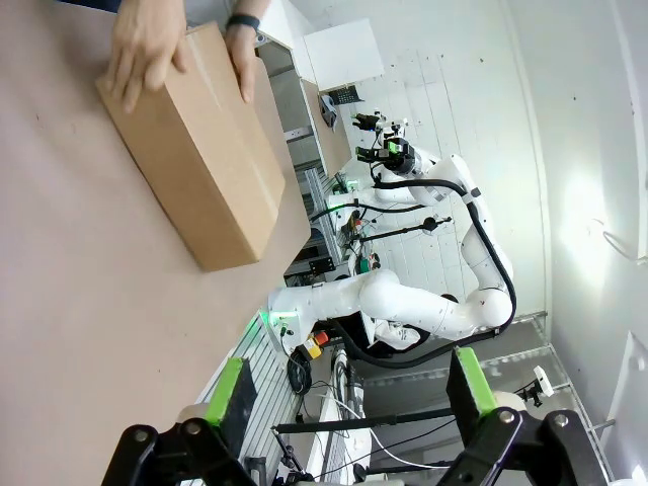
(1) How far back from the lens is the spot at pixel 380,31 in m? Return JSON.
Solution: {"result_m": 2.85}
(2) How far back from the lens is the spot at pixel 633,264 in m? Return JSON.
Solution: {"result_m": 2.01}
(3) How far back from the lens is the spot at pixel 560,168 in m? Return JSON.
Solution: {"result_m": 2.81}
(4) How far back from the lens is the spot at pixel 519,152 in m? Return JSON.
Solution: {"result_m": 3.07}
(5) How far back from the lens is the spot at pixel 302,61 in m? Return JSON.
Solution: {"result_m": 1.91}
(6) How far back from the lens is the spot at pixel 597,137 in m? Return JSON.
Solution: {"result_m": 2.13}
